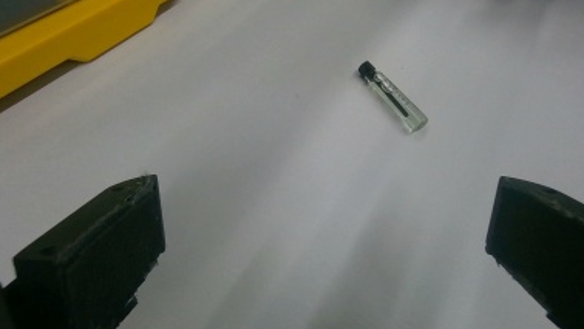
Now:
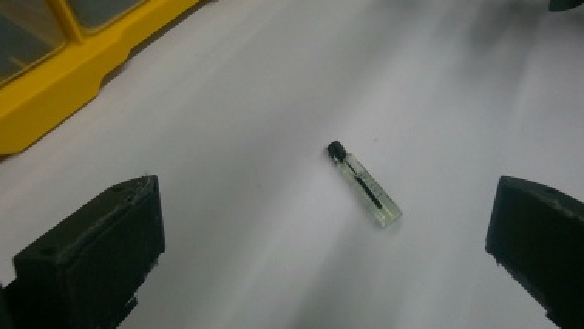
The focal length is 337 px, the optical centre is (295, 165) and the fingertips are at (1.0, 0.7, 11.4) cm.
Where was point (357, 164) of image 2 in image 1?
[385, 80]
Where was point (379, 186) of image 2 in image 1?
[406, 96]
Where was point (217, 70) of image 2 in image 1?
[257, 8]
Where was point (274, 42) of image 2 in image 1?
out of view
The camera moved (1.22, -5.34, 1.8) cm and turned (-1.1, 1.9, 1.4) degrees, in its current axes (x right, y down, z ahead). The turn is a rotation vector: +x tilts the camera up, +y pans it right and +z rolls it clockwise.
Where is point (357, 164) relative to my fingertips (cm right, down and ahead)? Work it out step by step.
In image 1: (385, 80)
Lens distortion: small
With the camera's turn undone = (385, 80) rotated by (1.1, -1.9, -1.4) degrees = (371, 72)
Disparity in y = 72 − 164 = -92 px
Pixels from centre = 72 − 165 = -93 px
Depth = (focal length × move down − pixels from centre × move ahead) ÷ disparity = (337 × (-5.34) − (-93) × 1.8) ÷ (-92) = (-1799.58 − (-167.4)) ÷ (-92) = -1632.18 ÷ (-92) = 17.7 cm
Right of the camera = (x − centre x) × depth ÷ focal length = (357 − 295) × 17.7 ÷ 337 = 3.3 cm
Down from the camera = (y − centre y) × depth ÷ focal length = (164 − 165) × 17.7 ÷ 337 = -0.1 cm
Offset = (right, down, depth) − fingertips = (3.3, -0.1, 17.7) − (1.0, 0.7, 11.4) = (2.3, -0.8, 6.3) cm
Is that point where the fingertips would close? no
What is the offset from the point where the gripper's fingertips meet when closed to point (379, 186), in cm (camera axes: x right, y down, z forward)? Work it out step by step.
In image 1: (406, 96)
Lens distortion: small
With the camera's turn undone = (406, 96) rotated by (1.1, -1.9, -1.4) degrees = (392, 87)
Disparity in y = 87 − 186 = -99 px
Pixels from centre = 87 − 165 = -78 px
Depth = (focal length × move down − pixels from centre × move ahead) ÷ disparity = (337 × (-5.34) − (-78) × 1.8) ÷ (-99) = (-1799.58 − (-140.4)) ÷ (-99) = -1659.18 ÷ (-99) = 16.8 cm
Right of the camera = (x − centre x) × depth ÷ focal length = (379 − 295) × 16.8 ÷ 337 = 4.2 cm
Down from the camera = (y − centre y) × depth ÷ focal length = (186 − 165) × 16.8 ÷ 337 = 1.0 cm
Offset = (right, down, depth) − fingertips = (4.2, 1.0, 16.8) − (1.0, 0.7, 11.4) = (3.2, 0.3, 5.4) cm
Is that point where the fingertips would close? no
